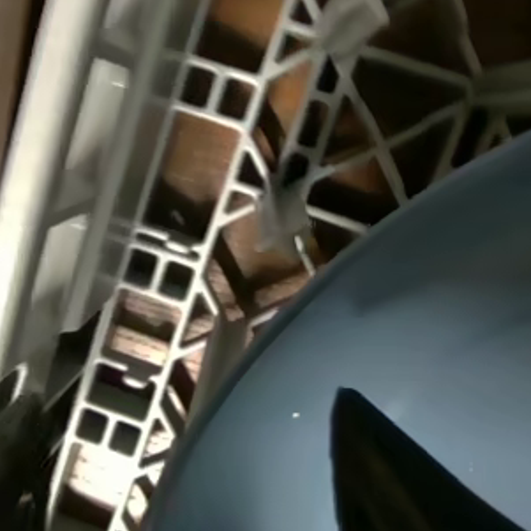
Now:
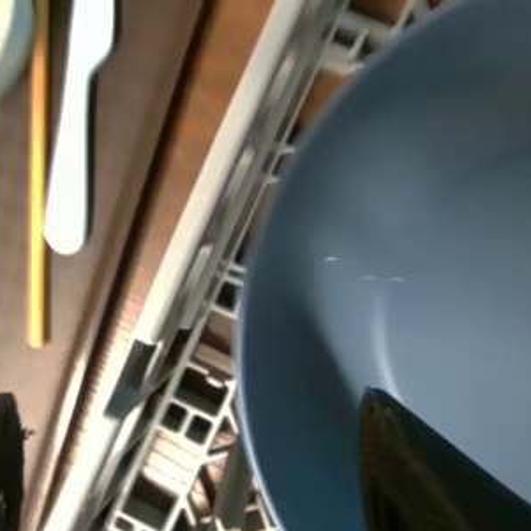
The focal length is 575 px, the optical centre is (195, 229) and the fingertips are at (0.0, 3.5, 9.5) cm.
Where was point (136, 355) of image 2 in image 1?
out of view
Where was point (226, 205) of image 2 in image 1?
[100, 151]
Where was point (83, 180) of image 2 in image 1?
out of view
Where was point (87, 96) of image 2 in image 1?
out of view
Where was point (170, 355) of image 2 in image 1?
[66, 355]
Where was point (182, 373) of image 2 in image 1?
[94, 371]
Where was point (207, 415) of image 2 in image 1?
[133, 420]
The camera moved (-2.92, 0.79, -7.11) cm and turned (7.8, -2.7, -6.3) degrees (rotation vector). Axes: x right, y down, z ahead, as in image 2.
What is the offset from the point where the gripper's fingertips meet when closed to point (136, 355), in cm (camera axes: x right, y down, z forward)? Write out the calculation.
Same point in image 1: out of view, so can't triangulate
Depth by eye ≈ 20.4 cm
Right of the camera = (x - centre x) × depth / focal length = (136 - 195) × 20.4 / 575 = -2.1 cm
Down from the camera = (y - centre y) × depth / focal length = (355 - 229) × 20.4 / 575 = 4.5 cm
From the fingertips = (right, down, depth) - fingertips = (-2.1, 4.5, 20.4) - (0.0, 3.5, 9.5) = (-2.1, 1.0, 10.9) cm
Between the fingers? no
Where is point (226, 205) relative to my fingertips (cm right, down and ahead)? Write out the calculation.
Same point in image 1: (100, 151)
Lens distortion: small
Without the rotation = (100, 151) rotated by (-7.8, 2.7, 6.3) degrees = (133, 222)
Disparity in x = 133 - 226 = -93 px
Pixels from centre = 133 - 195 = -62 px
Depth = (focal length × move right - pixels from centre × move ahead) / disparity = (575 × (-2.92) - (-62) × (-7.11)) / (-93) = (-1679 - 440.82) / (-93) = -2119.82 / (-93) = 22.8 cm
Right of the camera = (x - centre x) × depth / focal length = (226 - 195) × 22.8 / 575 = 1.2 cm
Down from the camera = (y - centre y) × depth / focal length = (205 - 229) × 22.8 / 575 = -1.0 cm
From the fingertips = (right, down, depth) - fingertips = (1.2, -1.0, 22.8) - (0.0, 3.5, 9.5) = (1.2, -4.5, 13.3) cm
Between the fingers? no
